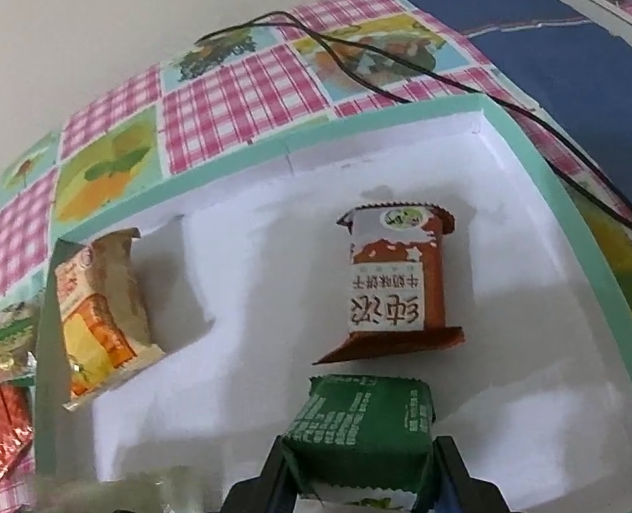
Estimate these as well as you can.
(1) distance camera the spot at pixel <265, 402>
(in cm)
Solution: 17.6
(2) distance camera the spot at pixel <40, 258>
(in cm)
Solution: 28.2
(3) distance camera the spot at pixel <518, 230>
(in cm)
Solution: 19.1
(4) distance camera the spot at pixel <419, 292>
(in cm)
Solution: 16.0
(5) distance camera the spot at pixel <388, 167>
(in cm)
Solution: 23.2
